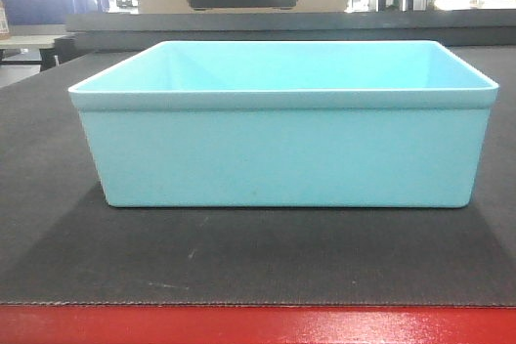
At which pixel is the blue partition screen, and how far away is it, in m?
(24, 1), 1.770 m
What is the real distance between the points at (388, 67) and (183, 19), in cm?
70.4
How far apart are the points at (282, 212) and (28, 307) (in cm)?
18.7
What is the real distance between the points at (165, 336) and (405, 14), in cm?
97.0
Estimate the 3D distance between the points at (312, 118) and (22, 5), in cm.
190.0
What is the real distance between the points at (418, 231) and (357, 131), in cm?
8.9
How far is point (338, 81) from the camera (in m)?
0.576
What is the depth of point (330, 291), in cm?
29.7
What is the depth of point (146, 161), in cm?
37.9
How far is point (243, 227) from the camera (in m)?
0.373
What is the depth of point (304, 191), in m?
0.388
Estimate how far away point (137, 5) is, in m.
1.106
